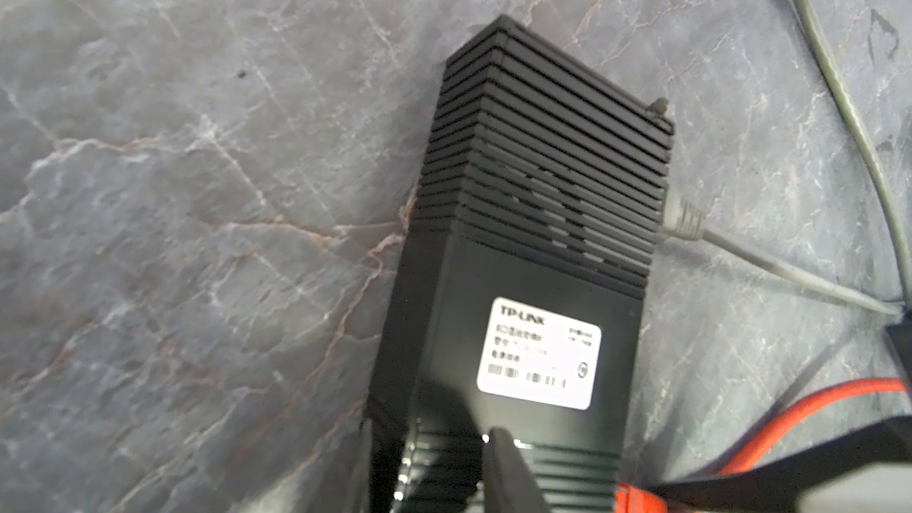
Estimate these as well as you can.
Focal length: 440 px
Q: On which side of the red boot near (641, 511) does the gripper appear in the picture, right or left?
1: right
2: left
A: 2
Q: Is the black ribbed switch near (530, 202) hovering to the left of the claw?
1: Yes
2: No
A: 2
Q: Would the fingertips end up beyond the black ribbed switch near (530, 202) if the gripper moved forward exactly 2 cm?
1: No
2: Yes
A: 1
